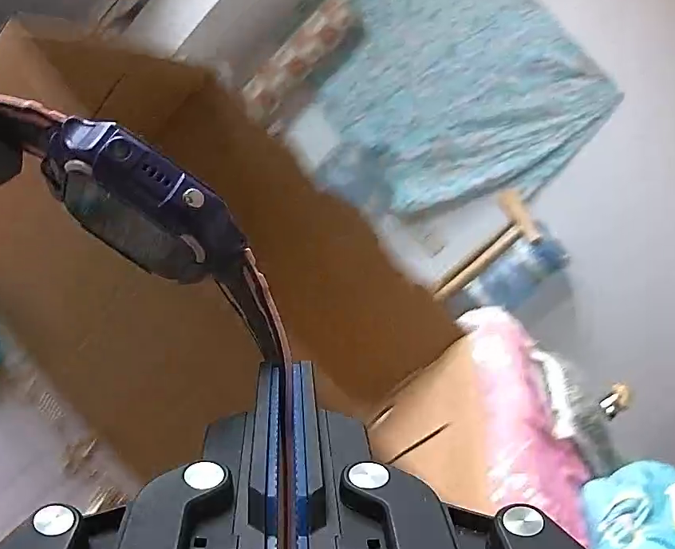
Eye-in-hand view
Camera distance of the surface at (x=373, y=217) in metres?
About 2.23 m from the camera.
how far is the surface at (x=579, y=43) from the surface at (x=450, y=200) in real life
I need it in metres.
That's roughly 0.97 m.
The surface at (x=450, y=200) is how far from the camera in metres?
2.16 m from the camera.
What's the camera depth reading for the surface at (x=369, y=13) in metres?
The depth is 2.06 m.
